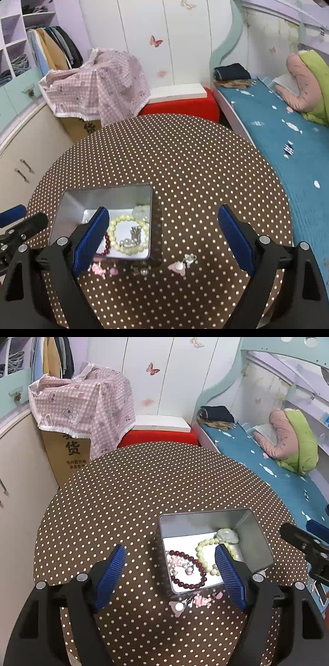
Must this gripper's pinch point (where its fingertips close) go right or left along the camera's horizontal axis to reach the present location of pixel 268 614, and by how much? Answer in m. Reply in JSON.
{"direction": "right", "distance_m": 0.039}

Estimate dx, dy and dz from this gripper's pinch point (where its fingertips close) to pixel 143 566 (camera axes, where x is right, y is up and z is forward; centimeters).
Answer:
(-3.6, -5.4, 8.4)

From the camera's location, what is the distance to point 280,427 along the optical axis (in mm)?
1061

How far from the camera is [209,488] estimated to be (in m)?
0.338

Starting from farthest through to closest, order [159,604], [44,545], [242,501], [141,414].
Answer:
[141,414] → [242,501] → [44,545] → [159,604]

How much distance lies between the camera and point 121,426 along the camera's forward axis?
1124 mm

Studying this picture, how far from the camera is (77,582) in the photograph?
65mm

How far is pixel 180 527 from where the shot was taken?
0.222m

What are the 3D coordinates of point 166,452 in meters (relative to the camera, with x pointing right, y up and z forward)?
(0.004, 0.133, 0.410)

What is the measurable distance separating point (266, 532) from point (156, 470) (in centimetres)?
28.1

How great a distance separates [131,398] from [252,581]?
1.515 metres

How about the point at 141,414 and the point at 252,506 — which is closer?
the point at 252,506

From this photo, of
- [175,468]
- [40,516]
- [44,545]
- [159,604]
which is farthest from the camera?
[40,516]

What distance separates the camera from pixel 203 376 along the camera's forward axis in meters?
1.168

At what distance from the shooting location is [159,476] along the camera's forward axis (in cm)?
34.2

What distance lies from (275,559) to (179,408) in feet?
5.409

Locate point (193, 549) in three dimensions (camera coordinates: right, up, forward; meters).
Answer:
(0.045, -0.076, 0.237)

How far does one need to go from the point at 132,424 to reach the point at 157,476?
3.699ft

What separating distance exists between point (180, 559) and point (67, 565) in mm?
175

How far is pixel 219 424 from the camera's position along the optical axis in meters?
1.319

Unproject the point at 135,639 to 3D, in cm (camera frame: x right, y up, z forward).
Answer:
(-4.0, -17.6, 14.1)

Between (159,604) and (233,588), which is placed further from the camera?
(159,604)

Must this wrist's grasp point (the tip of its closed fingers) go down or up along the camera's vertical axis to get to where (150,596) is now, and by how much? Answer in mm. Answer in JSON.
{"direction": "down", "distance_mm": 90}

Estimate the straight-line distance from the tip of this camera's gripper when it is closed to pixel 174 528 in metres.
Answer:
0.092

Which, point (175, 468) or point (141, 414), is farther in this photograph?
point (141, 414)

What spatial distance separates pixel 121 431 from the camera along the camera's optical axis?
1.136 metres

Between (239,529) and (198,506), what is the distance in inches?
3.70
